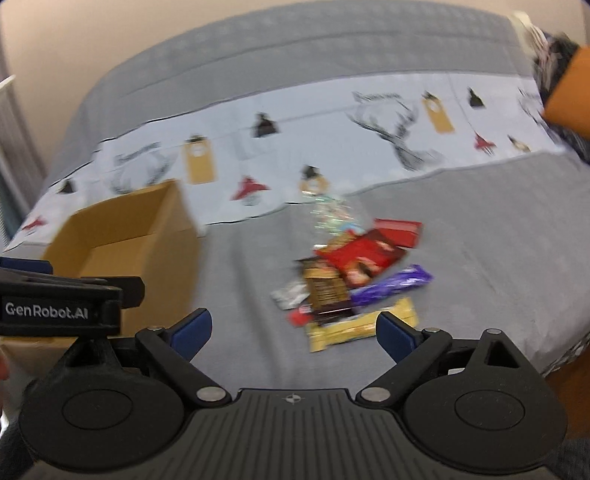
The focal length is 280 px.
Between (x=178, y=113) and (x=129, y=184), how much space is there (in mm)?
212

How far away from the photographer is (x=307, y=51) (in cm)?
60.5

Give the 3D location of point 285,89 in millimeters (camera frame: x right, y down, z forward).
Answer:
(-23, -370, 621)

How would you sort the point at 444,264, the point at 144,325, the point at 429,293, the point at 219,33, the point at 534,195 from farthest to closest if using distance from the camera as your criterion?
the point at 219,33
the point at 534,195
the point at 444,264
the point at 429,293
the point at 144,325

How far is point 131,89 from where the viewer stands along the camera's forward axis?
0.591 metres

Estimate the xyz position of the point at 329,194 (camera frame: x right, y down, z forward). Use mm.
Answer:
(70, -92, 563)

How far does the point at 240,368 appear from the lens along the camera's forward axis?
315mm

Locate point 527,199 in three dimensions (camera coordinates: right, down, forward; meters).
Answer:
(0.493, -0.092, 0.440)

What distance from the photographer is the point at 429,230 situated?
1.439ft

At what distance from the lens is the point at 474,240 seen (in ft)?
1.301

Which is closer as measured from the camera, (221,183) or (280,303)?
(280,303)

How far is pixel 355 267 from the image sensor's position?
387 mm

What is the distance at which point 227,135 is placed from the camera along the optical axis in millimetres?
619

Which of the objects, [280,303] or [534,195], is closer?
[280,303]

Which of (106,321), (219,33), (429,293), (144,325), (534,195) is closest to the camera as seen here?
(106,321)

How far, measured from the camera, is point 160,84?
0.596 metres

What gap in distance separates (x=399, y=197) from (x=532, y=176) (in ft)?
1.270

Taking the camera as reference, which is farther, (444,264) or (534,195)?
(534,195)

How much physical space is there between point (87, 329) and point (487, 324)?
0.395 metres

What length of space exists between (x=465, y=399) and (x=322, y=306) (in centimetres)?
29.9

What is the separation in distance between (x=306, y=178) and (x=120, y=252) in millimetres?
427

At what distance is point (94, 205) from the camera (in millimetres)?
471

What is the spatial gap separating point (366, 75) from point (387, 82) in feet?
0.191
